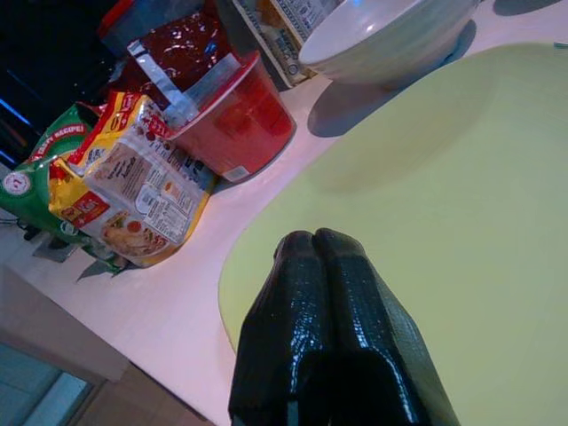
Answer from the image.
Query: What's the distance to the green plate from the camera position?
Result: ~21.8 centimetres
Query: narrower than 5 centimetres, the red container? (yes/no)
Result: No
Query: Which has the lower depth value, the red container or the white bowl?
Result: The white bowl
